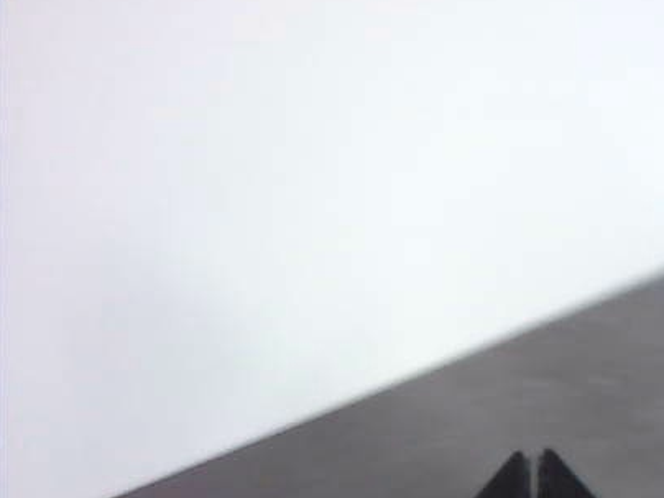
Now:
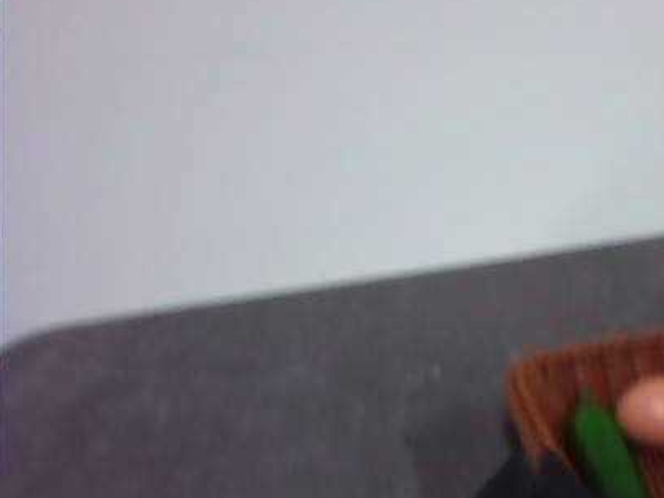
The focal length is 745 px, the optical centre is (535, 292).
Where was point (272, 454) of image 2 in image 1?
out of view
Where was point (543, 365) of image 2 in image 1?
out of view
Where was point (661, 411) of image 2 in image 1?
out of view
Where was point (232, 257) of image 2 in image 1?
out of view
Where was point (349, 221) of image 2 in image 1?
[9, 468]
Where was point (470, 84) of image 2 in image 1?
[137, 297]
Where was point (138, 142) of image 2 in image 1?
out of view
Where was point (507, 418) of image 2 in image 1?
out of view
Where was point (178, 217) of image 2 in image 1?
out of view
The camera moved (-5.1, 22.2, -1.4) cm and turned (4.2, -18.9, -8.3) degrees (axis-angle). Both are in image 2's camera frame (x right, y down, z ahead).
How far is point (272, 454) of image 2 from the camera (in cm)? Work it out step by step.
Match in image 1: out of view, so can't triangulate
Depth ≈ 52.3 cm
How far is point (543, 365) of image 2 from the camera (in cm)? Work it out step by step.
Match in image 1: out of view, so can't triangulate
Depth ≈ 48.7 cm
